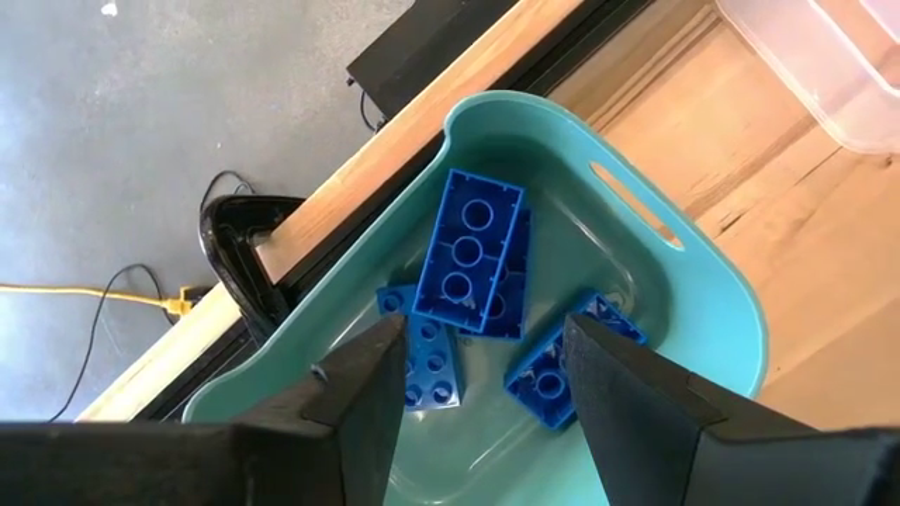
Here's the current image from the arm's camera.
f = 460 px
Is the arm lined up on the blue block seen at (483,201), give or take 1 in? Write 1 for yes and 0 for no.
1
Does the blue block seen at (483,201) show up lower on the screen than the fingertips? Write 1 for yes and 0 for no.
0.
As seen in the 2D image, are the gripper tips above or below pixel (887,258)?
Below.
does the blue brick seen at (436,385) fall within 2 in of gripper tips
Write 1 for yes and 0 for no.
0
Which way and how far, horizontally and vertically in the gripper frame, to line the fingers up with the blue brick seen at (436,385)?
Left by 0.7 in / down by 3.2 in.
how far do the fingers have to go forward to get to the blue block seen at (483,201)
3.6 in.
